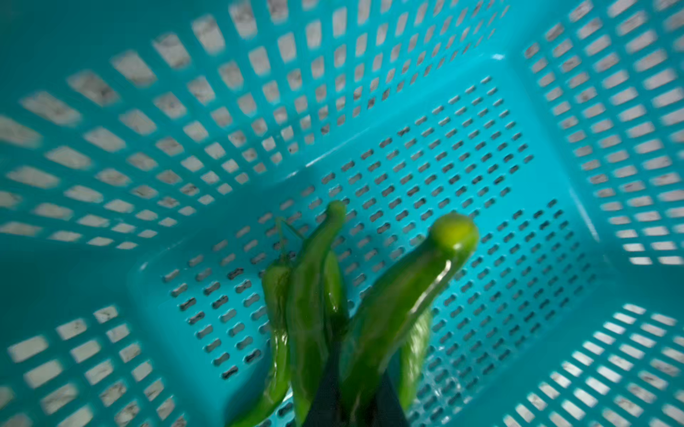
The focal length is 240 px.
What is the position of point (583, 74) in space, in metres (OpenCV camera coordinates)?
(0.145, -0.082, 0.147)

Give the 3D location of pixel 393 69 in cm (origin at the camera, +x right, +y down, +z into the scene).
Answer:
(2.3, -7.1, 12.4)

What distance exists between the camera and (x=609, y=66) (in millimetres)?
137

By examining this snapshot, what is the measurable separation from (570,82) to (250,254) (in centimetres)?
22.7

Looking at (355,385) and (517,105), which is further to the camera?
(517,105)

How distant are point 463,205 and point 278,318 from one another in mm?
139

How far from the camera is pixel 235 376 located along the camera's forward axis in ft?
0.467

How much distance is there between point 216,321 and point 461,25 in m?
0.207

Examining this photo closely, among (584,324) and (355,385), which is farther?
(584,324)

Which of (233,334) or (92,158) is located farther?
(233,334)

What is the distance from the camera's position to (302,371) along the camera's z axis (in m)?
0.111

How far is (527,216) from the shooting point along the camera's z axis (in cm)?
17.3

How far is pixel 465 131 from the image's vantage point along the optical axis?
0.168 meters

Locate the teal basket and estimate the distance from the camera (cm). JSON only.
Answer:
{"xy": [518, 93], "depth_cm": 17.4}

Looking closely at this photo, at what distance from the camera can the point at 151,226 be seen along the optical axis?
0.388 feet

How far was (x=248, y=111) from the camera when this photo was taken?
9.6 centimetres

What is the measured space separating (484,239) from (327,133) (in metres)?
0.127

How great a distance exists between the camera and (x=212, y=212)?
136 millimetres
